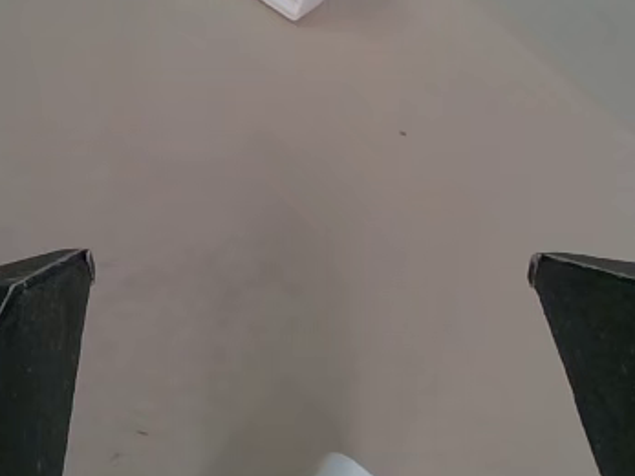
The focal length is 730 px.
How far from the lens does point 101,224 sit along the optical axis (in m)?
0.23

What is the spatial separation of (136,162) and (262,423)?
0.326 ft

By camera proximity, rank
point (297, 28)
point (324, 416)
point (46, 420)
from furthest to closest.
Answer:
point (297, 28) > point (324, 416) > point (46, 420)

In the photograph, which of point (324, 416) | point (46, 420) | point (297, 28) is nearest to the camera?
point (46, 420)

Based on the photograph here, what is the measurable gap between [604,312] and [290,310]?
153mm

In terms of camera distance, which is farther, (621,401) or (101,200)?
(101,200)

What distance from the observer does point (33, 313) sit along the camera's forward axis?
3.06 inches

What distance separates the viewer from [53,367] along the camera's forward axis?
0.09 meters

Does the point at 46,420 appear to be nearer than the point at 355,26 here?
Yes

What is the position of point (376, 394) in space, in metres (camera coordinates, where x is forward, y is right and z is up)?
(0.228, 0.018, -0.048)

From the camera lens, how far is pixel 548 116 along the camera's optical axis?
12.93 inches

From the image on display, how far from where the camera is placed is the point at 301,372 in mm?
226

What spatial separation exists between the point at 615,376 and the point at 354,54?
0.809ft

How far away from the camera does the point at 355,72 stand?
1.010 ft

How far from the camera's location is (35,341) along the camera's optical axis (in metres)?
0.08

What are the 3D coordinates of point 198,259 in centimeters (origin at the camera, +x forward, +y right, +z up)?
(23.6, -3.9, -0.7)

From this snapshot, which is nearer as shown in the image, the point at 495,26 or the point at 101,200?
the point at 101,200

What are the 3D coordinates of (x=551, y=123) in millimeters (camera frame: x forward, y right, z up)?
(327, 103, 51)

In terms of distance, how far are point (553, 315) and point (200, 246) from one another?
0.15 metres

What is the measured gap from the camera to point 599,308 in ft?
0.30

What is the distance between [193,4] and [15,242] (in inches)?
5.32

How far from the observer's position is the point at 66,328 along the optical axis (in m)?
0.09

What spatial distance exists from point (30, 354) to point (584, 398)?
0.221 ft
